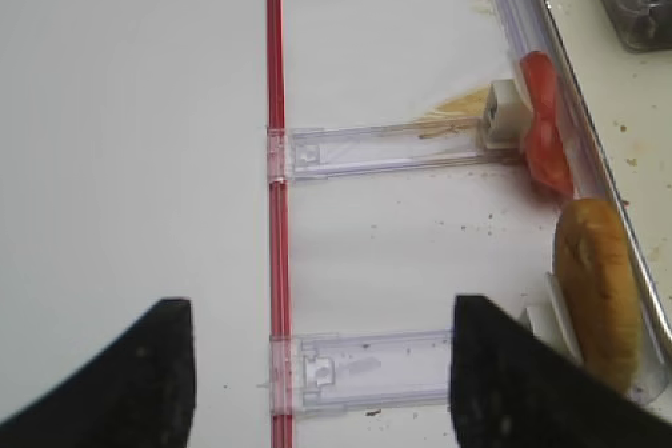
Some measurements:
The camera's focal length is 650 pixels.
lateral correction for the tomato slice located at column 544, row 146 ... 12.2 cm to the right
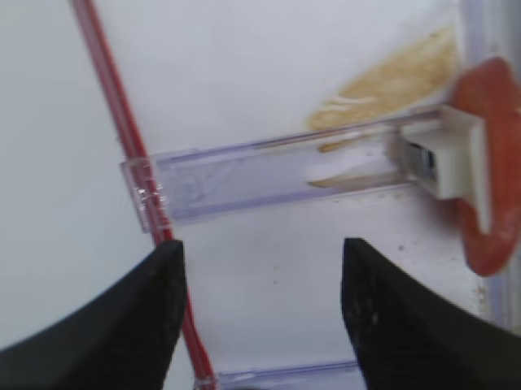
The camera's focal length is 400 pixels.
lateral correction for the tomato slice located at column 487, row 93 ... 8.1 cm to the right
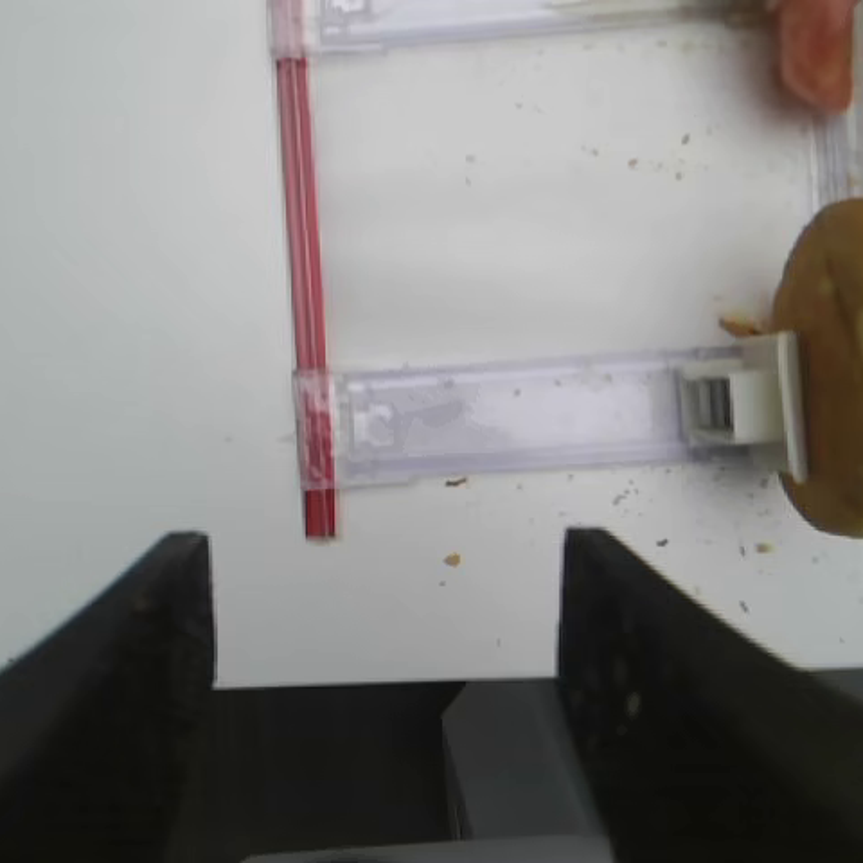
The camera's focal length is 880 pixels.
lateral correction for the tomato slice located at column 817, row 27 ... 11.7 cm to the right
